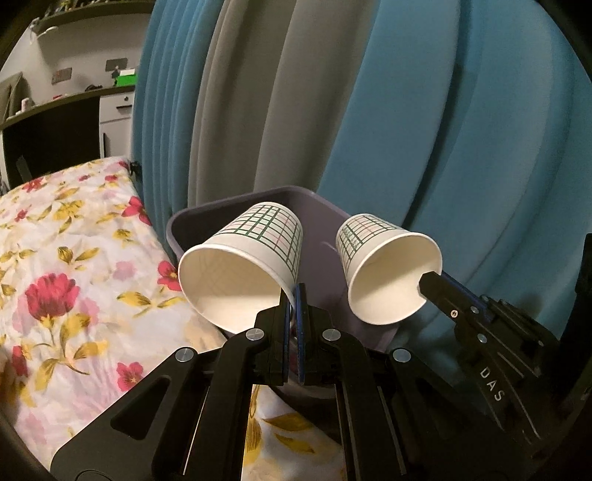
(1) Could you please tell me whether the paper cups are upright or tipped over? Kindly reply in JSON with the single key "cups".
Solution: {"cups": "tipped over"}
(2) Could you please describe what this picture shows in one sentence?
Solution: A black gripper is in front of two white paper cups with green grid patterns and a dark greyish-purple bin, with a floral-covered bed on the left and blue and grey curtains behind.
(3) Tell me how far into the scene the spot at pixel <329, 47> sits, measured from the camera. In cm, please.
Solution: Approximately 22.9 cm.
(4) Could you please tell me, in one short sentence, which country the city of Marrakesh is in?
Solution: Marrakesh is in Morocco.
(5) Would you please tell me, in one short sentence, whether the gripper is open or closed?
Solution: The gripper appears to be closed.
